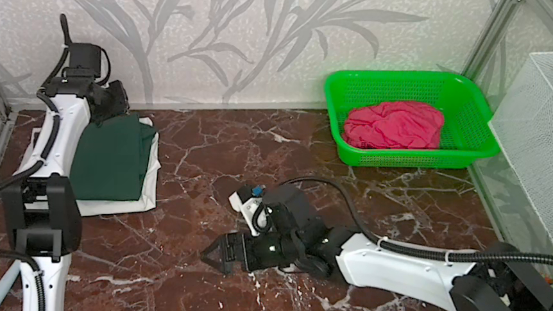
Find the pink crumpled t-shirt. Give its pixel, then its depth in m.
(405, 125), 1.131 m
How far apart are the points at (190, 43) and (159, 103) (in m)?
0.209
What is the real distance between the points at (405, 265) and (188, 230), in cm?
53.0
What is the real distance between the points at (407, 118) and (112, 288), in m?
0.777
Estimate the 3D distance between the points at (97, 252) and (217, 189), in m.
0.296
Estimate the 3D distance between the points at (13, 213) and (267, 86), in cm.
76.6
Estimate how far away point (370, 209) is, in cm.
104.5
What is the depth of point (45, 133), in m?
0.731
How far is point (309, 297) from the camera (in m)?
0.915
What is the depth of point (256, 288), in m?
0.926
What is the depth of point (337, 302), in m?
0.909
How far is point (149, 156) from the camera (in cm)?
110.4
